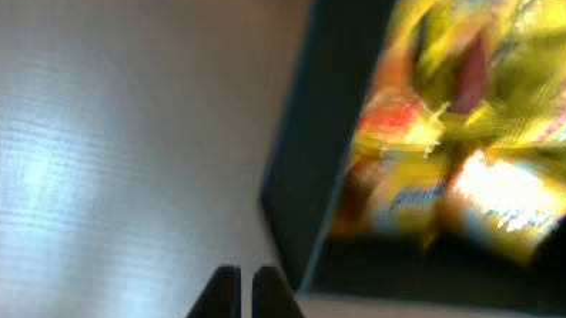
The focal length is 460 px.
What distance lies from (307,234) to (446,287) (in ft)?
0.275

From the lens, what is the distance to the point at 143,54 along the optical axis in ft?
0.716

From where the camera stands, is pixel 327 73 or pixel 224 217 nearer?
pixel 327 73

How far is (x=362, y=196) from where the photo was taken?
0.775 ft

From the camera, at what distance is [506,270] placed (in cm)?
26.0

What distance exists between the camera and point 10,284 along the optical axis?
248 millimetres

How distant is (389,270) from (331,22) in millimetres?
119

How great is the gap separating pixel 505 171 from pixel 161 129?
0.176 metres

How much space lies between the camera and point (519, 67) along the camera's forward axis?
0.788ft

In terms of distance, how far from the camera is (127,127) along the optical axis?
0.755 ft

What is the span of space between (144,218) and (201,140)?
5.5 cm

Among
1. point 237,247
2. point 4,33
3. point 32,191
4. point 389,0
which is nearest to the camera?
point 389,0

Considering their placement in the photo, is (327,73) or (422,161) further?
(422,161)

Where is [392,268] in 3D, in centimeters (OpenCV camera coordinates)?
(5.1, 5.2, 22.9)

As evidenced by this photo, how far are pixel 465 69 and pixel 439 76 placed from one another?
0.012 metres

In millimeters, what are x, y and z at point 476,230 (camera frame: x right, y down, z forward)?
(104, 38, 264)

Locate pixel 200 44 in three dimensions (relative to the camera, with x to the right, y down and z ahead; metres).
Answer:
(-0.041, -0.056, 0.223)

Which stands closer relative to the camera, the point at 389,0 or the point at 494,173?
the point at 389,0

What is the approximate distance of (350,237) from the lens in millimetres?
241

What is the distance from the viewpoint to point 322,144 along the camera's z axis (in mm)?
194

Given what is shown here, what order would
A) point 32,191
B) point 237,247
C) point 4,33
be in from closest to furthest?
point 4,33, point 32,191, point 237,247

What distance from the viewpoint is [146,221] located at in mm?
252

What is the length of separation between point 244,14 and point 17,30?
0.351 feet
